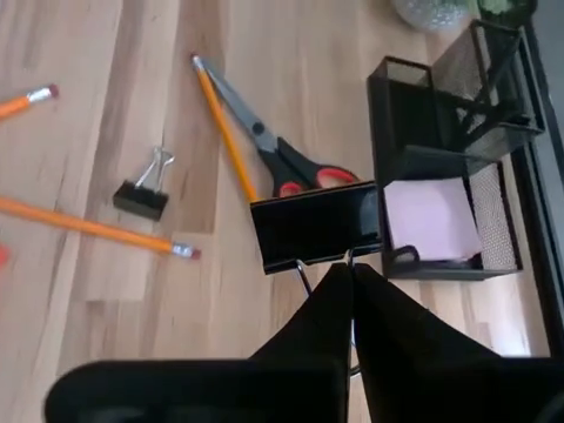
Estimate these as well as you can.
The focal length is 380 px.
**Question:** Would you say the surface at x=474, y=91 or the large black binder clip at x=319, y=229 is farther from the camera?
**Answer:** The surface at x=474, y=91 is further.

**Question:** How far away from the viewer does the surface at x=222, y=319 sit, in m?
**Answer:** 0.274 m.

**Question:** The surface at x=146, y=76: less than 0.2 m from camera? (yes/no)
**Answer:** No

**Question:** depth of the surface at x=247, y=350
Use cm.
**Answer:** Roughly 27.1 cm.

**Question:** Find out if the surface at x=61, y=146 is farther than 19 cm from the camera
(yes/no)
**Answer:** Yes

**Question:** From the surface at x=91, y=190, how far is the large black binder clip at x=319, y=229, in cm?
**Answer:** I get 22.1 cm.

